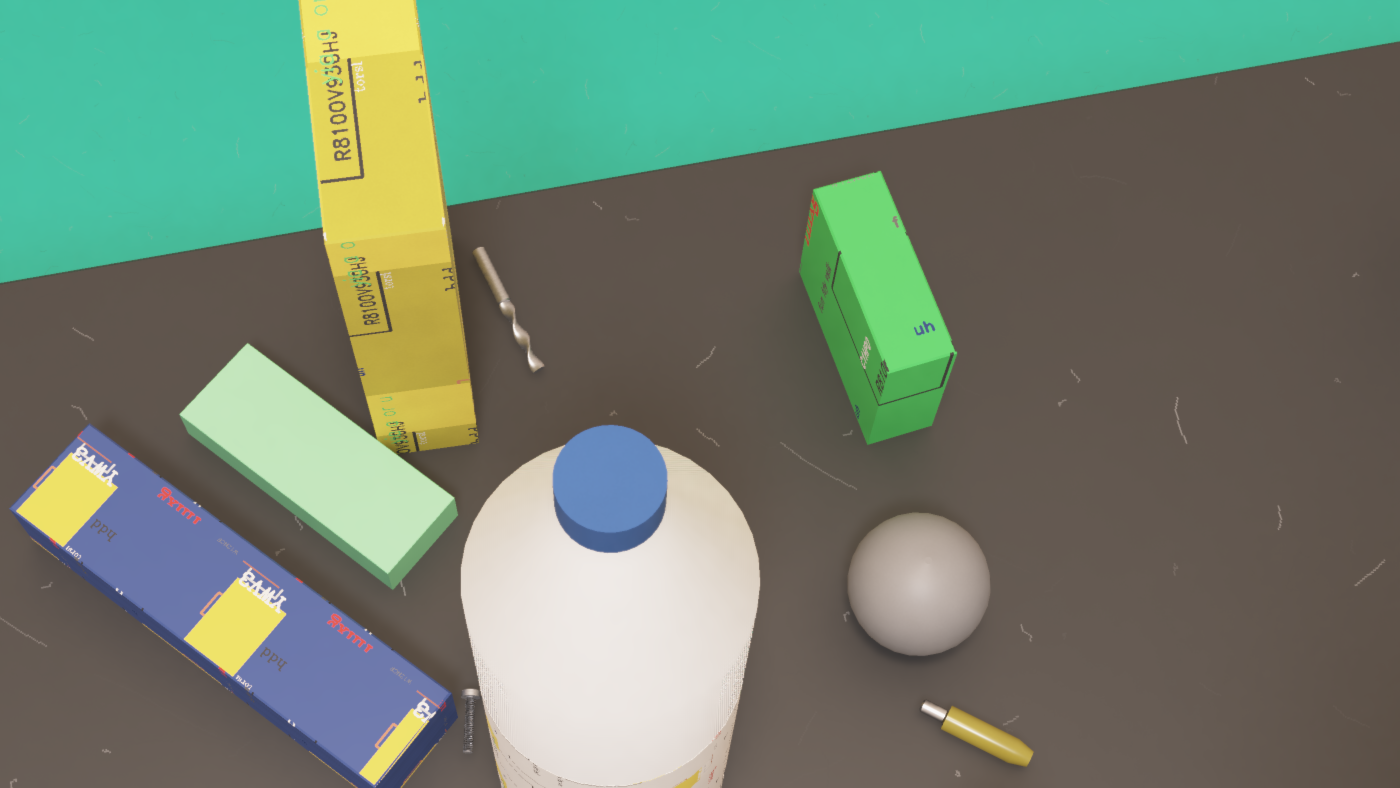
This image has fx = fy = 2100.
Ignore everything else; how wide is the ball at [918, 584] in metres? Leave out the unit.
0.055
